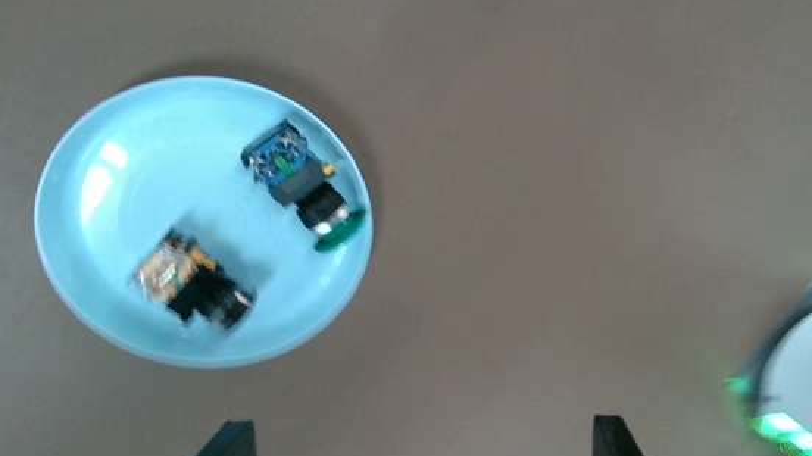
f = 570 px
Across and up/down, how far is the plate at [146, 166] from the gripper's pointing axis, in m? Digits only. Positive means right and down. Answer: -0.175, -0.075
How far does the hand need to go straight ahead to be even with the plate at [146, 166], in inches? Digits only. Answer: 6.8
